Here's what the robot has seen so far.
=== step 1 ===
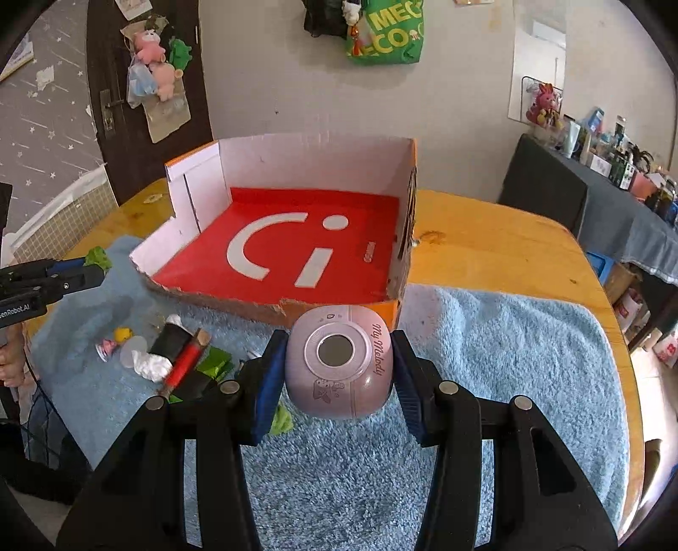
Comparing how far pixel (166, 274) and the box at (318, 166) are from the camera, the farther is the box at (318, 166).
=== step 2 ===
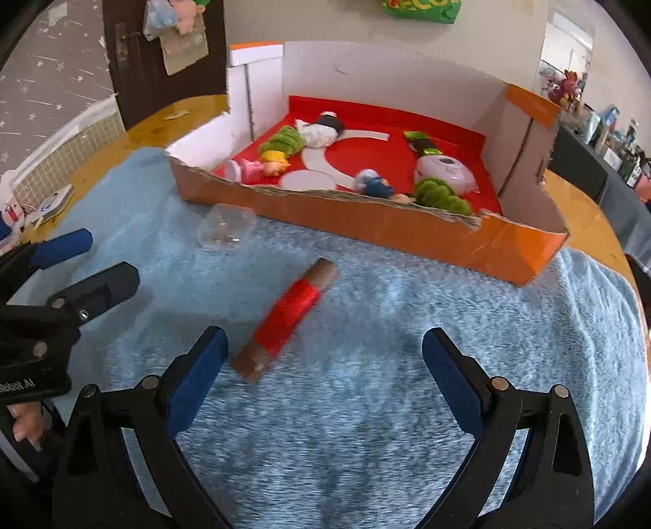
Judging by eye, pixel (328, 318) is 100 millimetres from the camera.
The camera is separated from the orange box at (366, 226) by 116 millimetres.
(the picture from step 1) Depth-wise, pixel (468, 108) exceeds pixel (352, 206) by 582 millimetres.
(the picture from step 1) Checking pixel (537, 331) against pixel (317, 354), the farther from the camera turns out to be pixel (537, 331).
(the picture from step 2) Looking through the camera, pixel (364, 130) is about 232 millimetres away.
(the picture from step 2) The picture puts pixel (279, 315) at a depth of 86 millimetres.
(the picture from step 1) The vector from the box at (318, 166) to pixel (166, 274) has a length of 232 millimetres.
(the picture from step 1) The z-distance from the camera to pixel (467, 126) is 985 millimetres.
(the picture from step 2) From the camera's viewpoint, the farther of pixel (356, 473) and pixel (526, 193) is pixel (526, 193).
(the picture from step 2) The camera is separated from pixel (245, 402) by 76 millimetres.
